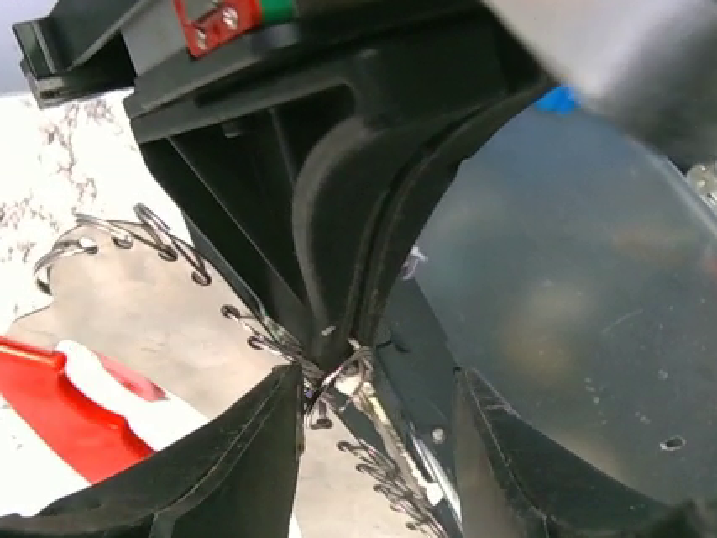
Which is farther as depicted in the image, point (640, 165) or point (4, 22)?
point (640, 165)

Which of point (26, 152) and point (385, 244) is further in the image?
point (26, 152)

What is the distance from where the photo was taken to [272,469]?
109 millimetres

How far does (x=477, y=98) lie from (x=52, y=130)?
593mm

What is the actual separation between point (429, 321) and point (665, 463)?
21.8 cm

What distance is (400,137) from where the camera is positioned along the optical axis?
9.0cm

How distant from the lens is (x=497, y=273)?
0.59 m

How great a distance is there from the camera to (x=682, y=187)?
71.9 centimetres

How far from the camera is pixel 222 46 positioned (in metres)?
0.08

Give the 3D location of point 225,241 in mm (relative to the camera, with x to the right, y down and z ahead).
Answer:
(-32, -7, 165)

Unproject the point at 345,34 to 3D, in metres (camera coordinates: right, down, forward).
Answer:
(-0.001, -0.026, 0.074)

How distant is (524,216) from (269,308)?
50.7 centimetres

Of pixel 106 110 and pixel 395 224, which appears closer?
pixel 395 224

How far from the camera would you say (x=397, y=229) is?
13.5 cm

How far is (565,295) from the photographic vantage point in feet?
1.92

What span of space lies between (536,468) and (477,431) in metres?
0.02

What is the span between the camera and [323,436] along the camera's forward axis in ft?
0.56
